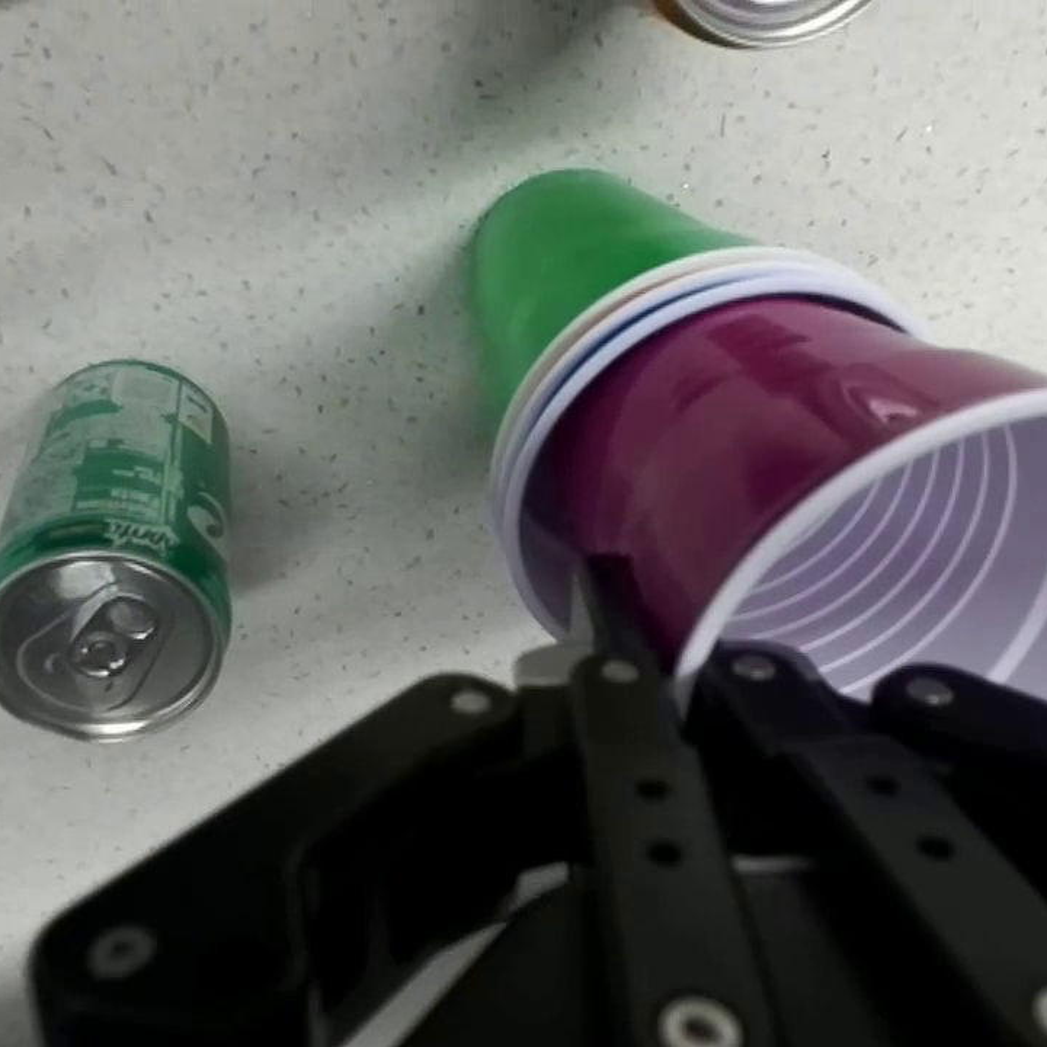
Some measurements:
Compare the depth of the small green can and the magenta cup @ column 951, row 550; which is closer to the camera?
magenta cup
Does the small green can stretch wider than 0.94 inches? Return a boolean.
true
